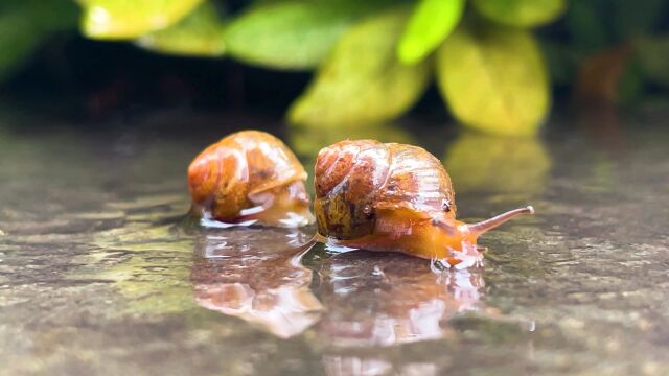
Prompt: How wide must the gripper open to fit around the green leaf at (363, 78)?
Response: 0.018 metres

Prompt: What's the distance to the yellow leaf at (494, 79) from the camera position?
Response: 0.213 metres

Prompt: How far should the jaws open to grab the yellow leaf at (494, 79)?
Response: 0.021 metres

